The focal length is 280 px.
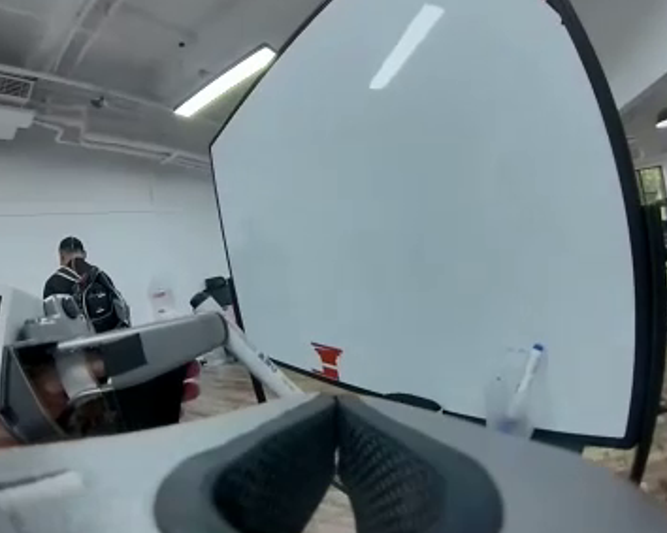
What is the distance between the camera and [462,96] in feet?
1.167

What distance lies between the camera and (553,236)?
0.309 m

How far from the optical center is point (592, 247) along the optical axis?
0.899ft

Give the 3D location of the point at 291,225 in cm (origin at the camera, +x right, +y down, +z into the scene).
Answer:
(-11.4, -11.1, 74.7)

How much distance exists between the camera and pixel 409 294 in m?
0.503

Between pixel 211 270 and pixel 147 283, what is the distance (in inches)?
36.18

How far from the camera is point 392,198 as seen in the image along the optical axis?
1.607ft

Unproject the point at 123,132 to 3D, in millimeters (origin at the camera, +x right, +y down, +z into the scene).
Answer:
(-2497, -1556, 2717)

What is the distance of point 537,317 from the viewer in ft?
1.119

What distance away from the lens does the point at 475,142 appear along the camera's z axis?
0.360 metres

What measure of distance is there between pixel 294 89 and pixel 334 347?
2.162ft

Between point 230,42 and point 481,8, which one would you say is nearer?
point 481,8

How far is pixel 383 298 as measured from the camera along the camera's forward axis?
551 mm

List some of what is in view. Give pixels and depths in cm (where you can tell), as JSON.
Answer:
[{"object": "clear cup", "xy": [507, 402]}, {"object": "blue-capped marker", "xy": [530, 373], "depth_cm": 33.7}]

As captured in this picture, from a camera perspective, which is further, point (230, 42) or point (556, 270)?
point (230, 42)

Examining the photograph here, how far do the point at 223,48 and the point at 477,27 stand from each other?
349.1cm

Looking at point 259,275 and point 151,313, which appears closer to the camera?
point 259,275

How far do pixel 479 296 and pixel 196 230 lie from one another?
13.281 feet
